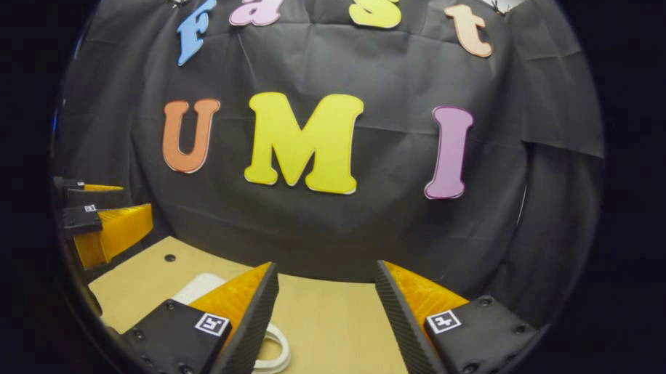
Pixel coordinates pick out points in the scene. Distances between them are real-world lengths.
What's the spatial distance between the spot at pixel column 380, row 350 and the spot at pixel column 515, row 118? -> Best guess: 96.1 cm.
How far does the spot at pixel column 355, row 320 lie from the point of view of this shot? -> Roughly 61.0 cm.
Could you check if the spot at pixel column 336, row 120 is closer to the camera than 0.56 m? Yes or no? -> No.
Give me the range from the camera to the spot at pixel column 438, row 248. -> The depth is 76.0 cm.
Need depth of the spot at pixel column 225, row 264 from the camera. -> I'd estimate 81.7 cm.
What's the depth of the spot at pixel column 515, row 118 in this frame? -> Its depth is about 65.3 cm.
